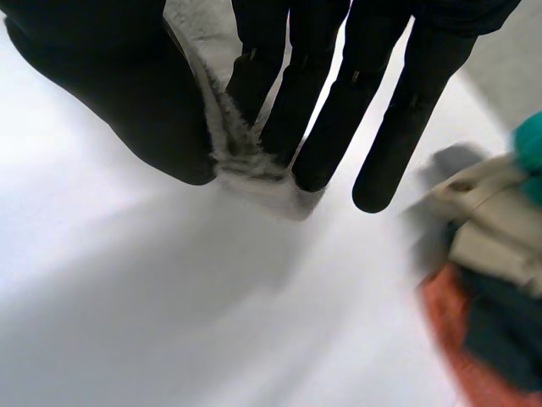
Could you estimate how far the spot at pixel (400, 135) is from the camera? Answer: Around 116 millimeters.
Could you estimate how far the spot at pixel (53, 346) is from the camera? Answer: Around 174 millimeters.
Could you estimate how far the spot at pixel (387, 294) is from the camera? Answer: Around 261 millimeters.
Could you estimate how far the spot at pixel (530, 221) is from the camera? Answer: Around 215 millimeters.
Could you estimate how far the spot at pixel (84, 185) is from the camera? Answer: Around 198 millimeters.
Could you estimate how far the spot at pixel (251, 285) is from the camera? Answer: Around 219 millimeters.
